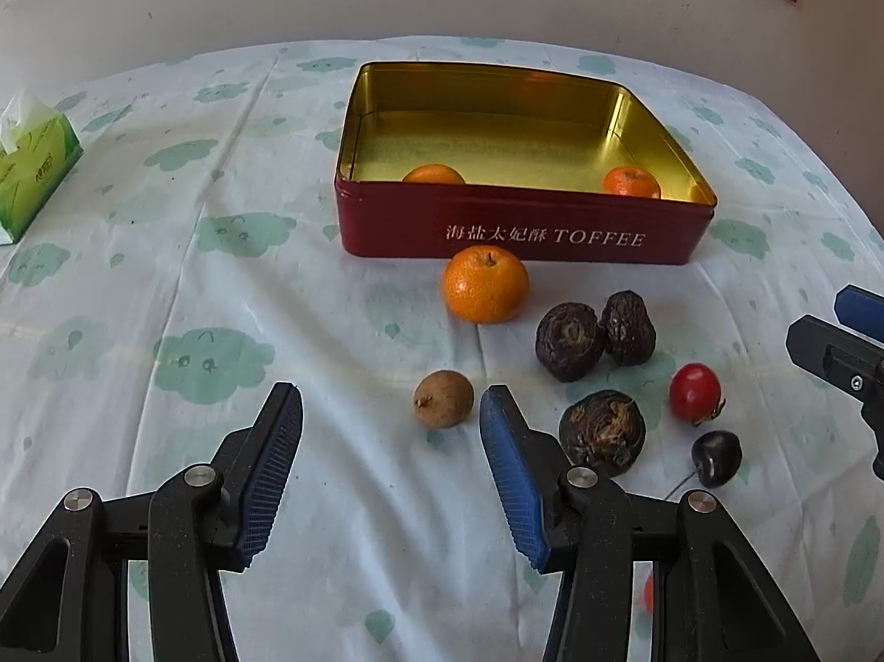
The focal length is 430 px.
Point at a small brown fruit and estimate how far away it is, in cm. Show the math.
Position in the image: (444, 399)
Opposite edges: (443, 369), (443, 429)
Size in pixels = 429 − 369 = 60 px
Real size ≈ 2.5 cm
Distance from the camera = focal length × real size ÷ size in pixels = 430 × 2.5 ÷ 60 = 17.9 cm
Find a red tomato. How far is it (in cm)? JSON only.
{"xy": [694, 390], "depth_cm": 16.0}
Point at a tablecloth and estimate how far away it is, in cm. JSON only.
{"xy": [108, 367], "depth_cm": 19.5}
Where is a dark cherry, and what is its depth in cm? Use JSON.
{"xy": [717, 459], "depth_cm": 13.9}
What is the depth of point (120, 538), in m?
0.06
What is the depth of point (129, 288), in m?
0.23
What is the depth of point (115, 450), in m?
0.17
